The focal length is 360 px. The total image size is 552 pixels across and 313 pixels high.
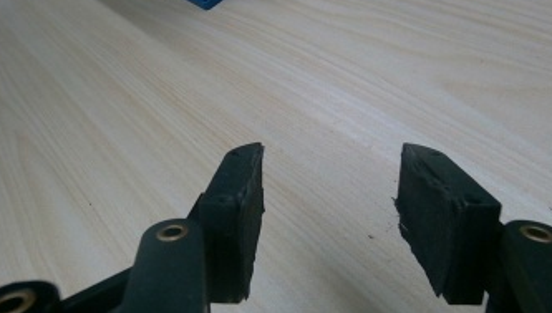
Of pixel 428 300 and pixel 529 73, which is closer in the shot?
pixel 428 300

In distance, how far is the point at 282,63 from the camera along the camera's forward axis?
21.4 cm

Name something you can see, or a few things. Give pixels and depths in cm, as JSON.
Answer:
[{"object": "table", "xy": [446, 48], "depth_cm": 18.9}]

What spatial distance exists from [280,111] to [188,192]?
6.4 centimetres

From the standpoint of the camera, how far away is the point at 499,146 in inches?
5.95

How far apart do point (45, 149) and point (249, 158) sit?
186 millimetres

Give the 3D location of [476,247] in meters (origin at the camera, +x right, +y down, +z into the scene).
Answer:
(0.039, 0.018, 0.068)

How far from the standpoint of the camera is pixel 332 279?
0.461 ft

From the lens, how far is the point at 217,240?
74 millimetres

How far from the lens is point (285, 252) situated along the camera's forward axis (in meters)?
0.151

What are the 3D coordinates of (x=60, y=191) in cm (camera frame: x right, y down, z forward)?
(-11.6, 1.9, 20.3)

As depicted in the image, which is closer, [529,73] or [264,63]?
[529,73]

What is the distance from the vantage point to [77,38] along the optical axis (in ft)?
0.947

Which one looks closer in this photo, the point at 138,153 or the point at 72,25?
the point at 138,153

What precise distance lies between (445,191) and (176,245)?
0.176ft

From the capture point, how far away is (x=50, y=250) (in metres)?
0.182

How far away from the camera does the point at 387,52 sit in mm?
199

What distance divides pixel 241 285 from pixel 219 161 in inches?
4.52
